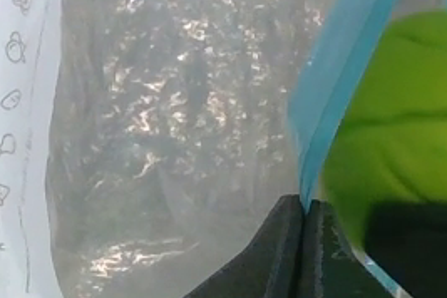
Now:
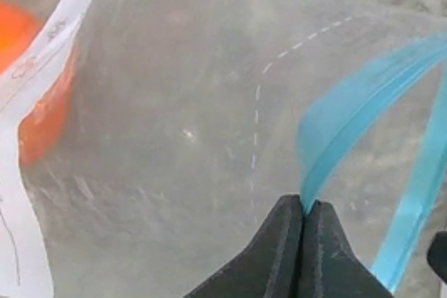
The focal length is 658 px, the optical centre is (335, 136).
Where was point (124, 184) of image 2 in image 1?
[158, 152]
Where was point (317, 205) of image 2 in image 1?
on the gripper
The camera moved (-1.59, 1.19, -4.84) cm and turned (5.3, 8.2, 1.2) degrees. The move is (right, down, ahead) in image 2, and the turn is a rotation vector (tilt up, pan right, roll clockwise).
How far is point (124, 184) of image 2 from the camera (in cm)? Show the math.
Same point in image 1: (158, 152)
Lens distortion: small
With the camera's turn undone = (158, 152) rotated by (-5.3, -8.2, -1.2) degrees = (52, 221)
Disparity in x = 52 - 124 = -72 px
Pixels from centre = 52 - 335 = -283 px
Depth = (focal length × move right - pixels from centre × move ahead) / disparity = (658 × (-1.59) - (-283) × (-4.84)) / (-72) = (-1046.22 - 1369.72) / (-72) = -2415.94 / (-72) = 33.6 cm
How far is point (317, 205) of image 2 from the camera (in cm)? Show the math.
Same point in image 1: it moves with the camera, so can't triangulate
Depth by eye ≈ 13.9 cm
